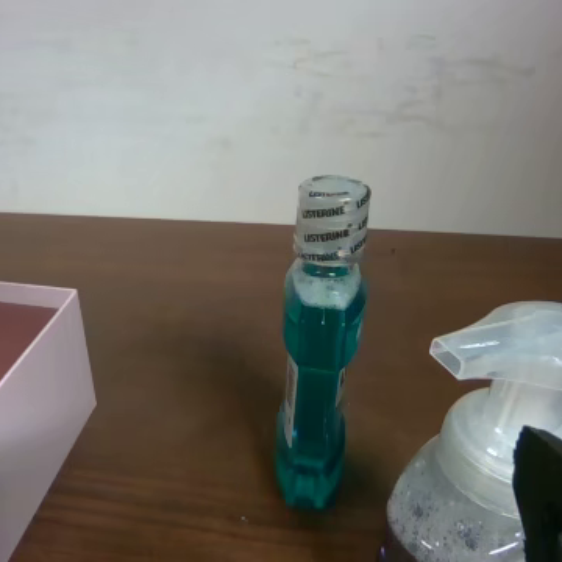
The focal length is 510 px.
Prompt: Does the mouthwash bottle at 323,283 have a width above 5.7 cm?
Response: no

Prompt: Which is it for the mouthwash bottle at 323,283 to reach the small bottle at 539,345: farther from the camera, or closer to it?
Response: closer

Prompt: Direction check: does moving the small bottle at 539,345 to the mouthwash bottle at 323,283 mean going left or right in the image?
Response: left

